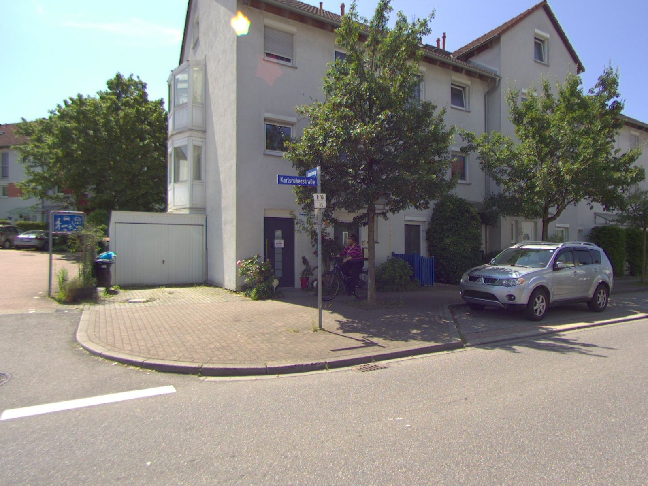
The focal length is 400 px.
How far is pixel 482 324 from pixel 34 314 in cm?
857

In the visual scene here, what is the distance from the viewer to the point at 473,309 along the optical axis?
9.48 m

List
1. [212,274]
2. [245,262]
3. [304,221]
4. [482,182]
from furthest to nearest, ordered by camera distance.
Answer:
[482,182] → [212,274] → [304,221] → [245,262]

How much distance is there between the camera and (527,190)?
11.8m

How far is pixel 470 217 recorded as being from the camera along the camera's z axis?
1513cm

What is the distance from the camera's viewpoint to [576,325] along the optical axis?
810cm

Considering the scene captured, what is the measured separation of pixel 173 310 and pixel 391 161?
5.53 meters

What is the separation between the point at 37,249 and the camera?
79.7 ft

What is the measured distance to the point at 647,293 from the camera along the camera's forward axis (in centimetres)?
1307

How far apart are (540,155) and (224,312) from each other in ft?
34.0

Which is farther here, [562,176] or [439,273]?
[439,273]

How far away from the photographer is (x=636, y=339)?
672 cm

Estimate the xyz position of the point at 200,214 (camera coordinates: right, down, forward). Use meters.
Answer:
(-4.48, -1.00, 14.56)

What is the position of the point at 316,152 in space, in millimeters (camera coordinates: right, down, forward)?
(-167, -1840, 8451)

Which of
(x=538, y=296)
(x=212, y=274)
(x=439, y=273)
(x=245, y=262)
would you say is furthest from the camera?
(x=439, y=273)

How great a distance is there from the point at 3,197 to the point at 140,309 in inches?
1399

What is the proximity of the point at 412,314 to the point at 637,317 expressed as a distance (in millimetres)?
5358

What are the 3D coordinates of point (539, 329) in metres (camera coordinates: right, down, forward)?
(4.16, 1.59, 7.63)

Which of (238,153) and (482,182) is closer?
(238,153)

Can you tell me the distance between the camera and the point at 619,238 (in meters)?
19.6

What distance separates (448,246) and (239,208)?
7.29m

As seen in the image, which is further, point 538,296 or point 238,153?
point 238,153

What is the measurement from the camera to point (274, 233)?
12275 mm
